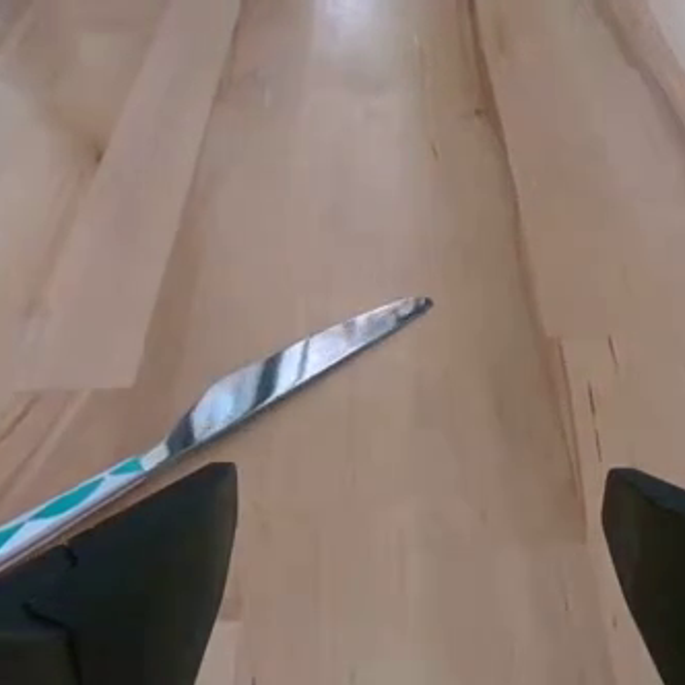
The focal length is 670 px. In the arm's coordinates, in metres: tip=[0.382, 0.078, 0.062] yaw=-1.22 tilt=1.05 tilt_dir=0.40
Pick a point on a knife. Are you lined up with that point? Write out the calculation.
Knife: pixel (201, 423)
Where the gripper would land if it went straight down: (436, 643)
Gap right in the picture: about -0.070 m
Gap up in the picture: about 0.068 m
Picture right, in the arm's axes = (cos(yaw), sin(yaw)) = (cos(-1.22), sin(-1.22)) = (0.344, -0.939)
Picture up, in the arm's axes = (-sin(yaw), cos(yaw)) = (0.939, 0.344)
Move = gap right * picture right + gap up * picture up = -0.070 * (0.344, -0.939) + 0.068 * (0.939, 0.344) = (0.040, 0.089) m
New position = tip + move = (0.382, 0.078) + (0.040, 0.089) = (0.422, 0.167) m
Distance to move = sqrt(0.040^2 + 0.089^2) = 0.098 m
Lined up (within 0.02 m)? 0.098 >= 0.02, so no
